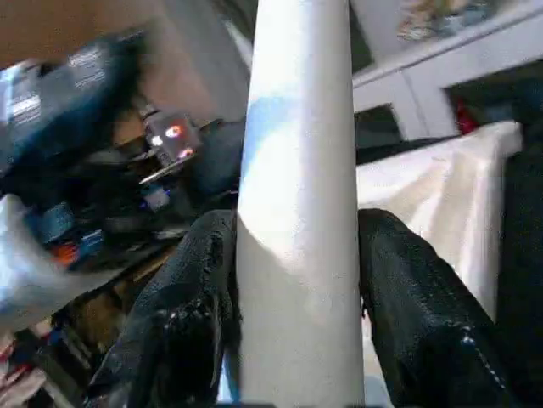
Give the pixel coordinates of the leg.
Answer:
(297, 128)

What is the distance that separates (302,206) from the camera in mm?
87

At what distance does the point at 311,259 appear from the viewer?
8.3 centimetres

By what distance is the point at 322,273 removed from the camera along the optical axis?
8.3 cm

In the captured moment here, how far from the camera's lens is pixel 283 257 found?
0.08 meters

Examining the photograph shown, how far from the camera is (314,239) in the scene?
3.33 inches

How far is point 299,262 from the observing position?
0.08m
